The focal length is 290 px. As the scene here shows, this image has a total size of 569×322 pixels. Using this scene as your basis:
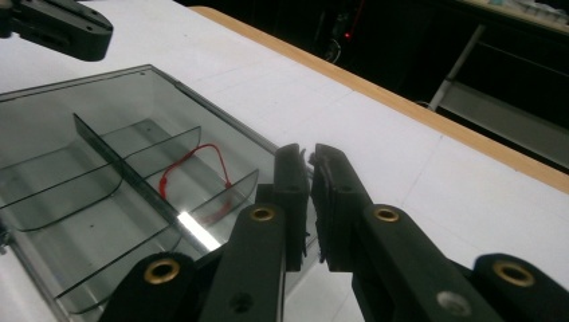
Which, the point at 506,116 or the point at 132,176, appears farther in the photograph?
the point at 506,116

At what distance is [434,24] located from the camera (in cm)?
135.7

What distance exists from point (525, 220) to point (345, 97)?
0.215m

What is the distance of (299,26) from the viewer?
143.9 cm

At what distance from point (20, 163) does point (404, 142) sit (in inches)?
12.59

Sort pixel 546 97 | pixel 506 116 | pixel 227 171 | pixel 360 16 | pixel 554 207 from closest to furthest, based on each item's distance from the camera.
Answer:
pixel 227 171, pixel 554 207, pixel 546 97, pixel 506 116, pixel 360 16

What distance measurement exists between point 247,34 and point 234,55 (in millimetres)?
147

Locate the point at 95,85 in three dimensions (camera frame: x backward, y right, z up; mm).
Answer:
(-197, -127, 51)

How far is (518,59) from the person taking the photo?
124.0 centimetres

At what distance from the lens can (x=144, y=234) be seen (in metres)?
0.167

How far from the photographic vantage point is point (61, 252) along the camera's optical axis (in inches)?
5.93

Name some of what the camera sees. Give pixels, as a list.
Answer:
- box [101, 128]

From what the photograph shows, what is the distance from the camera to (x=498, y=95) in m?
1.339

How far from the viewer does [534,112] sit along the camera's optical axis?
129.0 cm

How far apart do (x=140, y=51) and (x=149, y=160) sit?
21.3 centimetres

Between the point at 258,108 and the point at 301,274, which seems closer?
the point at 301,274

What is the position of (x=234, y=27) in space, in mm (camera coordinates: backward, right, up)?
(-523, -89, 240)

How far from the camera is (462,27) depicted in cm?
129.8
